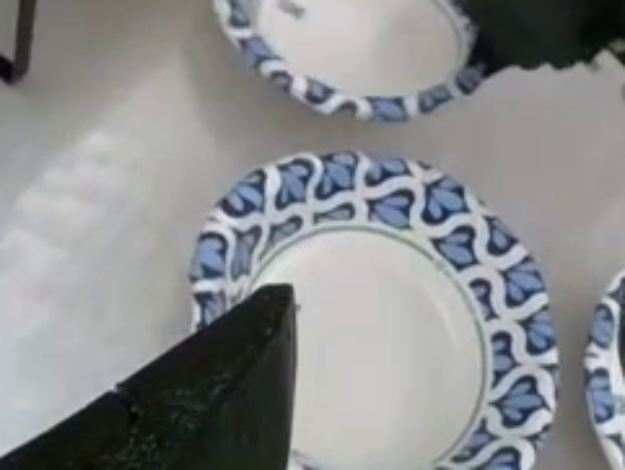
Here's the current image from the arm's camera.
shallower of the surface at [11, 24] and the surface at [356, 22]:
The surface at [11, 24]
depth of the surface at [278, 279]:
43 centimeters
depth at the surface at [180, 170]:
44 centimeters
depth difference (the surface at [351, 48] farther than the surface at [408, 354]):
8 centimeters
dist the surface at [180, 170] to the surface at [11, 24]:
12 centimeters
the surface at [66, 11] depth value:
46 centimeters
spatial distance the surface at [351, 48] to the surface at [356, 22]:
2 centimeters
3D dist the surface at [66, 11] to the surface at [408, 354]:
26 centimeters
